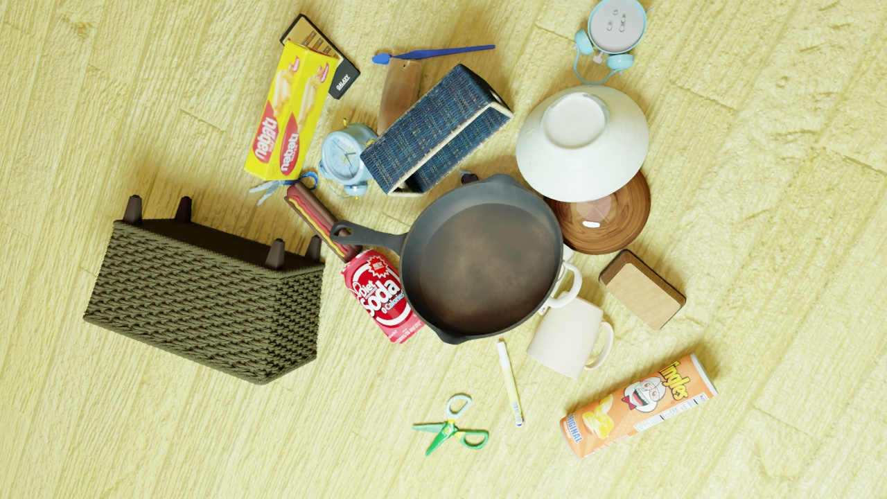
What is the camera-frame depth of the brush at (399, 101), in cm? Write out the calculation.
Edges: (393, 57), (379, 136)
Physical size parallel to the image plane ≈ 11.8 cm
Apparent size = √((393 - 379)² + (136 - 57)²) = 80 px
Focal length ≈ 640 px
Distance from the camera = focal length × physical size / apparent size = 640 × 11.8 / 80 = 94.4 cm
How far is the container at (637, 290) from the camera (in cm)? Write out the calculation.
Edges: (610, 261), (673, 316)
Physical size parallel to the image plane ≈ 11.4 cm
Apparent size = √((673 - 610)² + (316 - 261)²) = 84 px
Distance from the camera = focal length × physical size / apparent size = 640 × 11.4 / 84 = 86.9 cm
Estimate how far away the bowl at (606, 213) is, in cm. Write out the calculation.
Edges: (559, 225), (651, 200)
Physical size parallel to the image plane ≈ 13.0 cm
Apparent size = √((651 - 559)² + (225 - 200)²) = 95 px
Distance from the camera = focal length × physical size / apparent size = 640 × 13.0 / 95 = 87.6 cm
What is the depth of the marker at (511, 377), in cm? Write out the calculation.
Edges: (499, 339), (520, 426)
Physical size parallel to the image plane ≈ 13.5 cm
Apparent size = √((520 - 499)² + (426 - 339)²) = 89 px
Distance from the camera = focal length × physical size / apparent size = 640 × 13.5 / 89 = 97.1 cm
